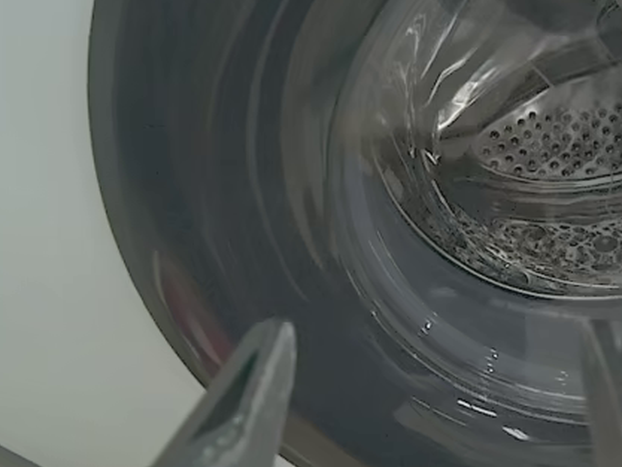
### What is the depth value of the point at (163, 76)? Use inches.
12.9 in

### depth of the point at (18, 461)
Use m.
0.560 m

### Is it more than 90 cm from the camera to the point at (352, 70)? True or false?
False

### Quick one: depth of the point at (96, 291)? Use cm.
42.3 cm

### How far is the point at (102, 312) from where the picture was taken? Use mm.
432 mm

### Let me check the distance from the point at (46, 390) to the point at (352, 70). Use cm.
28.9 cm

